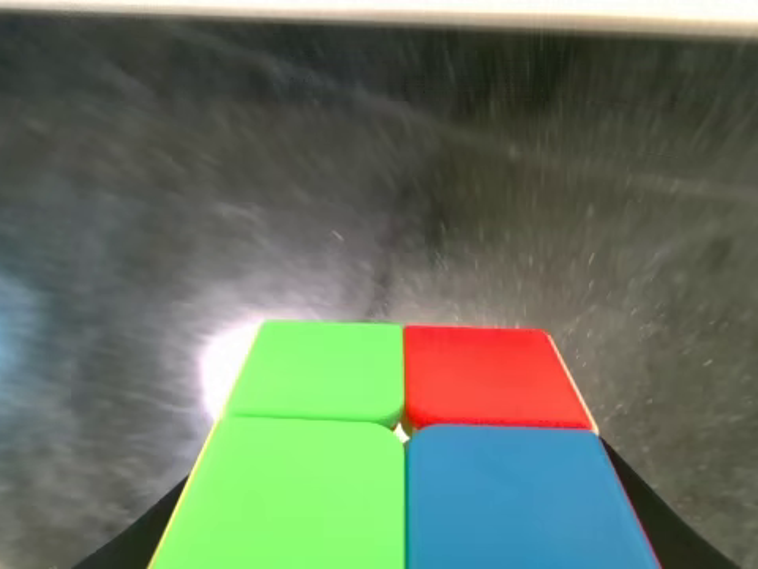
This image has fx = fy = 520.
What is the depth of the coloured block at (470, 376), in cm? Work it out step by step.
Physical span ≈ 2.5 cm
Opposite edges: (406, 376), (570, 378)
Apparent span = √((570 − 406)² + (378 − 376)²) = 164 px
Distance = focal length × physical span ÷ apparent span = 520 × 2.5 ÷ 164 = 7.9 cm
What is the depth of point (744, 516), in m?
0.237
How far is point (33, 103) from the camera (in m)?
0.228
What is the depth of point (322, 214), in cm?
22.8
